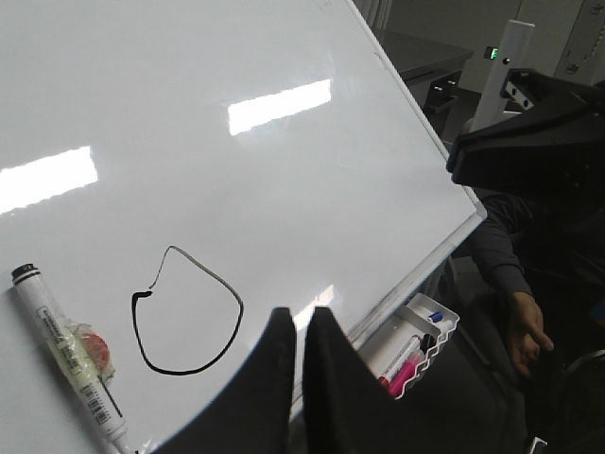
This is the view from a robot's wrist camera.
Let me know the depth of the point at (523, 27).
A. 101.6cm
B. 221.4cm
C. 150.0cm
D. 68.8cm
D.
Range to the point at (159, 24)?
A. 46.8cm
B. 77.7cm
A.
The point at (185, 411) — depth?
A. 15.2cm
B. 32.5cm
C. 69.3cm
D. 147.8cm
B.
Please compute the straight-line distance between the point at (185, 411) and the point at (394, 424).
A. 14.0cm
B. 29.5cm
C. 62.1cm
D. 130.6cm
B.
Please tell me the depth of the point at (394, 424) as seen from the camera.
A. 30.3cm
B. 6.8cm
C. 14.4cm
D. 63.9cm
B.
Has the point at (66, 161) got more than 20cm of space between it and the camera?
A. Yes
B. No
A.
